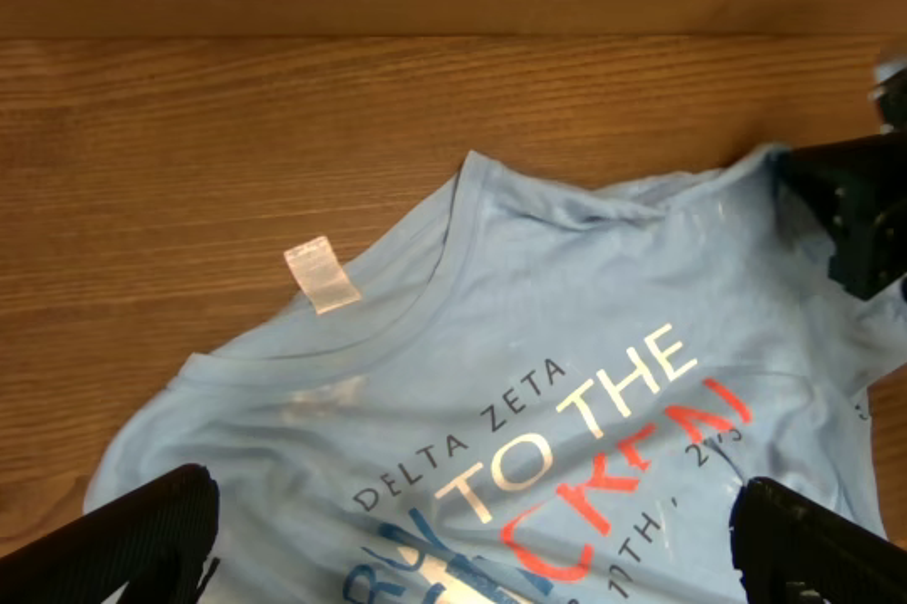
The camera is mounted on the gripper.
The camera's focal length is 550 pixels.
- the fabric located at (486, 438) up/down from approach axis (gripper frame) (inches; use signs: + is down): 5
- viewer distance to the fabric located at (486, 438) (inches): 13
